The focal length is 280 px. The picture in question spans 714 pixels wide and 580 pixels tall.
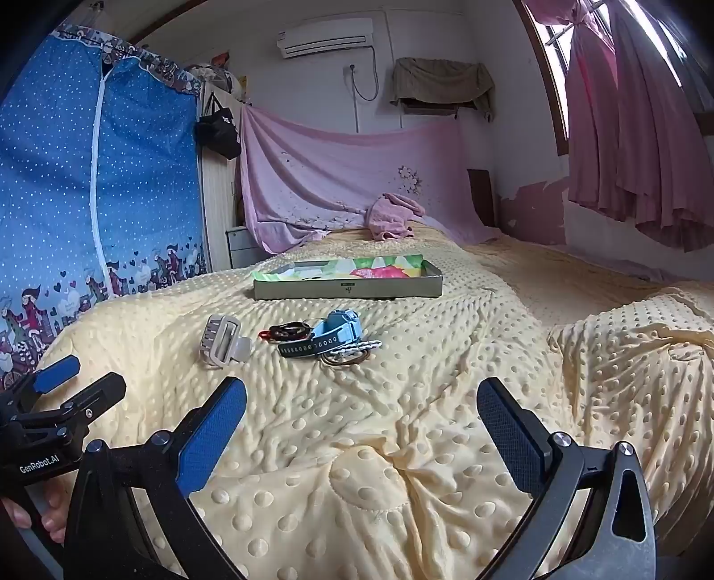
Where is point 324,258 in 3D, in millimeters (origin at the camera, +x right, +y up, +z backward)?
(-107, 131, -849)

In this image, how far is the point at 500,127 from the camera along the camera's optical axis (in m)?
1.50

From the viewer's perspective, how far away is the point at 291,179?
5.701 feet

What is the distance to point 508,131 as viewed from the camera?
1.41 metres

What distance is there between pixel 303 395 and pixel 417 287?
286mm

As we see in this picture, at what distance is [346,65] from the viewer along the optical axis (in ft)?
5.36

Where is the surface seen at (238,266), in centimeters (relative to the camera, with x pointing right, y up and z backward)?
(-79.4, 22.7, -168.8)

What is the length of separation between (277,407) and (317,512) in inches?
4.66

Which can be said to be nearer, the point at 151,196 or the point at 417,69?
the point at 151,196

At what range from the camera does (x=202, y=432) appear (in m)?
0.07

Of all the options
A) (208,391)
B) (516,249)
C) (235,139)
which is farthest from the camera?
(235,139)

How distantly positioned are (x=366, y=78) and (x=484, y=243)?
5.242 ft

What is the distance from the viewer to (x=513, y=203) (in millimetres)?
1581

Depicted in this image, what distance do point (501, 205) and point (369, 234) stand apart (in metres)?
1.08

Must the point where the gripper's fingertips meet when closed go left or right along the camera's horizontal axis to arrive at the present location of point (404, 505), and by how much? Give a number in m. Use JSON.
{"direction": "right", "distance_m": 0.024}

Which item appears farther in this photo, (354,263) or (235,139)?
(235,139)

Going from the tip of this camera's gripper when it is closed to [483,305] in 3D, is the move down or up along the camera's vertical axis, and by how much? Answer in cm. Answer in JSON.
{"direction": "up", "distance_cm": 3.0}

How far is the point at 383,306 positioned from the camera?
0.42 meters

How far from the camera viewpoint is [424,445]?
155mm

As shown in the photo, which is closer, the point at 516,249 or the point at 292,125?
the point at 516,249

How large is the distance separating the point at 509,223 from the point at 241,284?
5.949ft

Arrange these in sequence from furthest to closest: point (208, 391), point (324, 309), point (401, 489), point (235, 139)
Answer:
1. point (235, 139)
2. point (324, 309)
3. point (208, 391)
4. point (401, 489)

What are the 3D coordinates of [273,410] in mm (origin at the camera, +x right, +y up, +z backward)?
(-74, -95, -216)

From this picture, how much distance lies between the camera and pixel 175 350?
304 mm

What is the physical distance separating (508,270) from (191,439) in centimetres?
100.9

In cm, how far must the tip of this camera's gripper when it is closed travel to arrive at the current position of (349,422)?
7.9

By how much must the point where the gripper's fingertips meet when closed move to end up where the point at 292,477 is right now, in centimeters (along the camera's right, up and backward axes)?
(-3.9, -6.5, -0.2)
